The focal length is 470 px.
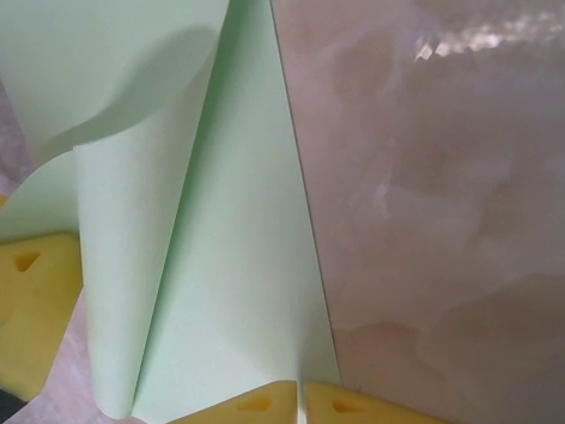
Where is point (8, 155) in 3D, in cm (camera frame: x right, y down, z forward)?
(-8.5, -1.8, 14.9)

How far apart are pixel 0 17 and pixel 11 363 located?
0.081 m

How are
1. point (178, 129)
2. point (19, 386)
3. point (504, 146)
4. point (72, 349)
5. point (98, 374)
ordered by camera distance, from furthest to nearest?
point (72, 349)
point (98, 374)
point (19, 386)
point (178, 129)
point (504, 146)

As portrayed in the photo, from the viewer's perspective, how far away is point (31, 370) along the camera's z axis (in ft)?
0.311

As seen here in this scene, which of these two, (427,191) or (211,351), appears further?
(211,351)

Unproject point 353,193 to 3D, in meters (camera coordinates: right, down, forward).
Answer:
(0.010, -0.003, 0.065)

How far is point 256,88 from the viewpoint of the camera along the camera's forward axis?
70mm

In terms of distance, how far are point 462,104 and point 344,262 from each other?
3.0cm

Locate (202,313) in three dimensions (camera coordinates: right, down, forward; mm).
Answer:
(-18, 23, 106)

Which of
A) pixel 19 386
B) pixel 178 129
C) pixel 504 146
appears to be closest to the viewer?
pixel 504 146

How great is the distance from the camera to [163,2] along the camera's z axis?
7.5 cm

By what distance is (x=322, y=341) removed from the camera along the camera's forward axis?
0.082 meters

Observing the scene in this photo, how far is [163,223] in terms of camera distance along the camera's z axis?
0.274ft

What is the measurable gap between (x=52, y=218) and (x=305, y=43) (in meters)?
0.071

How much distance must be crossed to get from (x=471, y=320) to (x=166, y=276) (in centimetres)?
7.2

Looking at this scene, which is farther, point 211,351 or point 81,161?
point 211,351

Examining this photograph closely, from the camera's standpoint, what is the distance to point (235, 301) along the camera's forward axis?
0.313 feet

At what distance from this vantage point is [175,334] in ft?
0.391

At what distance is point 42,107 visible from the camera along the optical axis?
12.0 centimetres

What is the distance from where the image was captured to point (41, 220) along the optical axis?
0.339 feet

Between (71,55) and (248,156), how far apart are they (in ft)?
0.168

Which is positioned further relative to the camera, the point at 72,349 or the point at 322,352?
the point at 72,349
